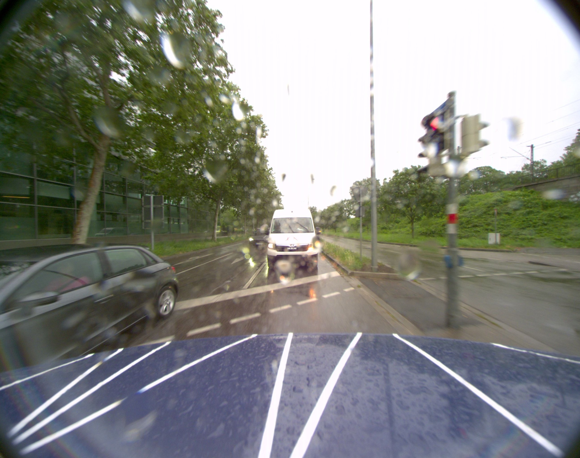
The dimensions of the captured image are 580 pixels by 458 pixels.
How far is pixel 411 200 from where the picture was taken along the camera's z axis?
70.0ft

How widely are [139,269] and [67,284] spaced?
0.90 metres

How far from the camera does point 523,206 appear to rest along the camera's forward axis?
2128cm

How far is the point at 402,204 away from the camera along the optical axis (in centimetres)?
2401

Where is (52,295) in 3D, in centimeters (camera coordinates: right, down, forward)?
(-286, 77, 244)

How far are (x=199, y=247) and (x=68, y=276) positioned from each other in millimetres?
15926

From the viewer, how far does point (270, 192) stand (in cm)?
3848

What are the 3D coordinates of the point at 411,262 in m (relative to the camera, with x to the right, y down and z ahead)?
(6.01, 1.55, 10.13)

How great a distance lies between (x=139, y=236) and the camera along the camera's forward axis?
2419 centimetres

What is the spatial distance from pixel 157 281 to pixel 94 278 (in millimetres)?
908

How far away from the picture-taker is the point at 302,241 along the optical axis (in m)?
8.20

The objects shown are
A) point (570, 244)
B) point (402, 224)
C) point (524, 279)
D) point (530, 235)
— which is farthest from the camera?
point (402, 224)

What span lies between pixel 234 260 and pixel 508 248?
19.0 metres

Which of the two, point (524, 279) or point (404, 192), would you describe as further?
point (404, 192)

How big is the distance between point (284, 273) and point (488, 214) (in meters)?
27.4

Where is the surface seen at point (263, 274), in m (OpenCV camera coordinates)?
(-1.03, 1.62, 7.57)

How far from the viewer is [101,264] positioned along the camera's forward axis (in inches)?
108

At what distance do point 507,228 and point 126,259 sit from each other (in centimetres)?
2855

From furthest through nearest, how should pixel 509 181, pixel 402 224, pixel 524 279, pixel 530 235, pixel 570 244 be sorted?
pixel 509 181, pixel 402 224, pixel 530 235, pixel 570 244, pixel 524 279

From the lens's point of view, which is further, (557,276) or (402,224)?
(402,224)

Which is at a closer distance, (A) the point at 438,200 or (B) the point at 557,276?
(B) the point at 557,276

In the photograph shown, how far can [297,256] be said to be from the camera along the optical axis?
301 inches

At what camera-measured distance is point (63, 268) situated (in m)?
2.36
